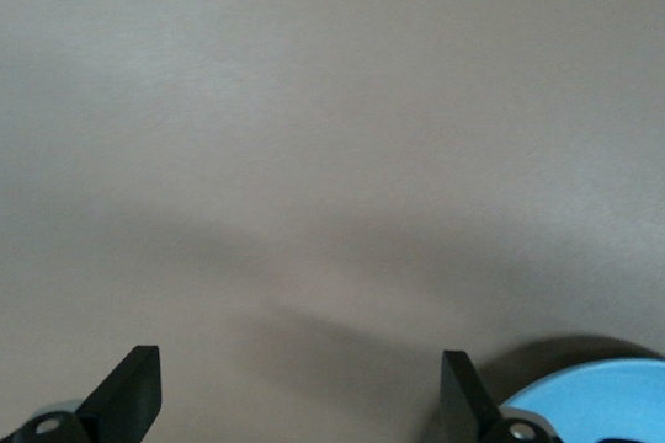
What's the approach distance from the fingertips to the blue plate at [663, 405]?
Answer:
about 0.087m
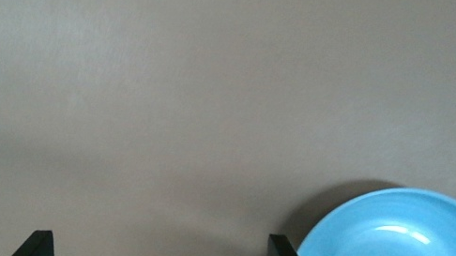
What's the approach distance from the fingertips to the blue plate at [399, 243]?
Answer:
about 0.153m
